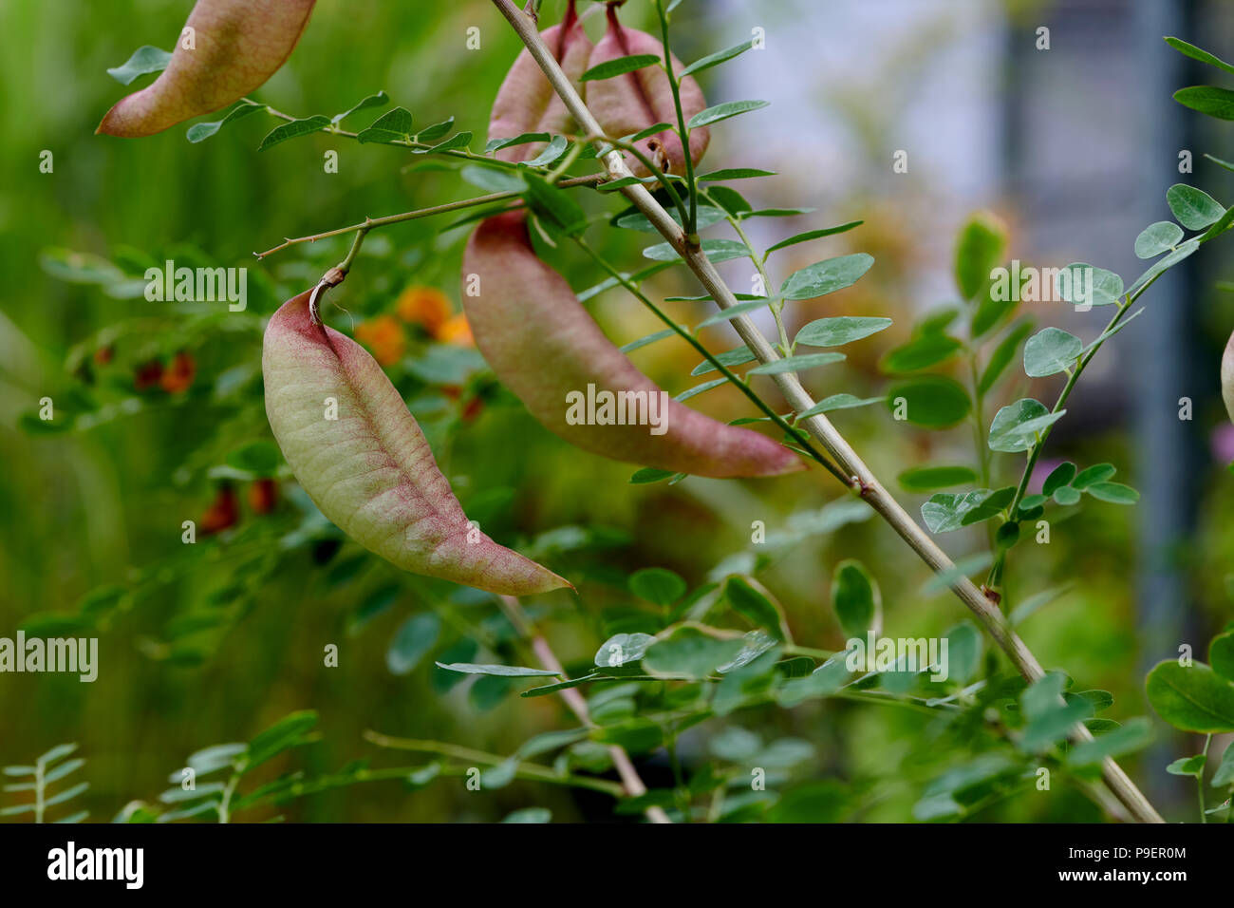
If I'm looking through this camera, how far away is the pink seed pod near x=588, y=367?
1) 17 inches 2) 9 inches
2
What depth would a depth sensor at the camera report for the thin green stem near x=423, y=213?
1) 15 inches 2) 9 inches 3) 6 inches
2
